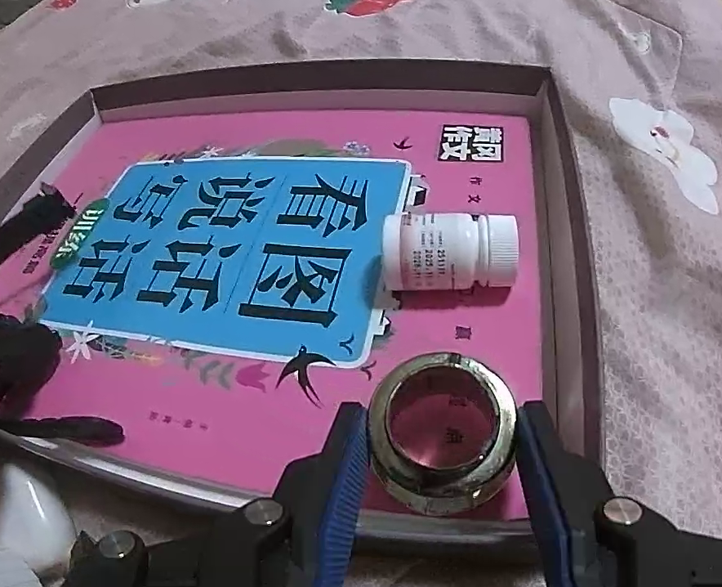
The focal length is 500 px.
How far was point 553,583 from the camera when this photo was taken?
0.07 metres

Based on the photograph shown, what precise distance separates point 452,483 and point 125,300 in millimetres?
160

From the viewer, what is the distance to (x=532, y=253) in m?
0.19

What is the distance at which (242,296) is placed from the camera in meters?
0.19

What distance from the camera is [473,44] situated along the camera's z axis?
31.5 cm

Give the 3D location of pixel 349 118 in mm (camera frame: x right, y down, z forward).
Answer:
(-8, -96, 267)

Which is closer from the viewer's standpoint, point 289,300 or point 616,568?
point 616,568

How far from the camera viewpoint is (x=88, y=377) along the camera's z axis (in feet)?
0.59

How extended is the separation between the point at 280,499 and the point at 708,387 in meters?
0.16

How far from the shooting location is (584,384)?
0.13 meters

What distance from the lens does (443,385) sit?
12.1 centimetres

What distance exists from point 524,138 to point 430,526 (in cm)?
19.6

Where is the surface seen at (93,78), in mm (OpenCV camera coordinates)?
(-237, -178, 359)

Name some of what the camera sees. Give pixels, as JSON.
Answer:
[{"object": "polished metal ring", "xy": [443, 436]}]

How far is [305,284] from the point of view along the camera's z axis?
0.19 metres

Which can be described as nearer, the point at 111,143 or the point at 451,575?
the point at 451,575

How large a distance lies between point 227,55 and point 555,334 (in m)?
0.31

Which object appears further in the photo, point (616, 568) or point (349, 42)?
point (349, 42)
